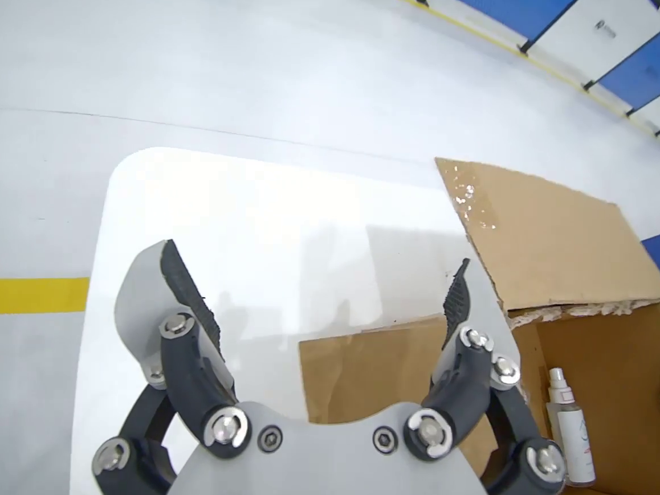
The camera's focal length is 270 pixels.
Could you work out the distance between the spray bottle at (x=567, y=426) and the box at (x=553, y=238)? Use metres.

0.289

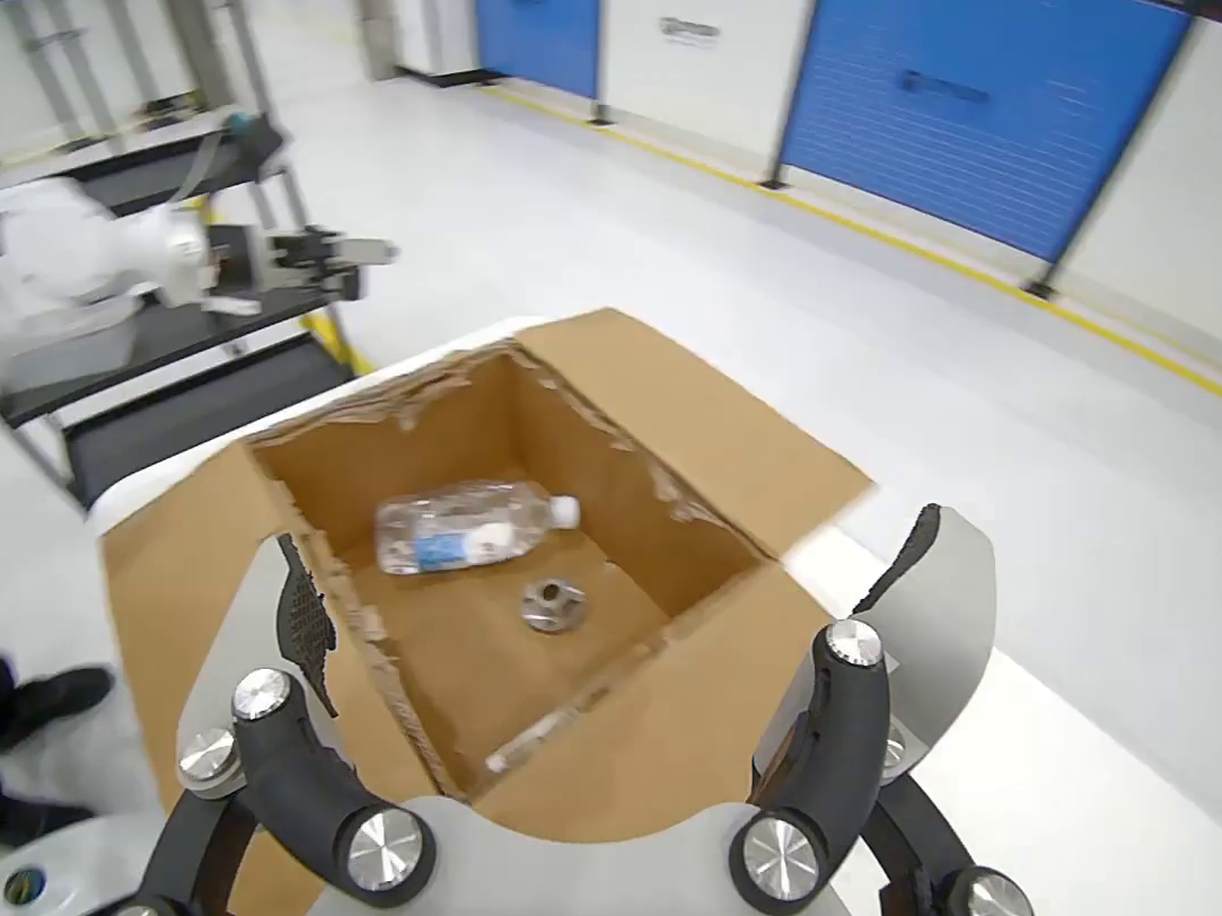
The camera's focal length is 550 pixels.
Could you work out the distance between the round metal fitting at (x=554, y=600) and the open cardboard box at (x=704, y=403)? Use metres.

0.209

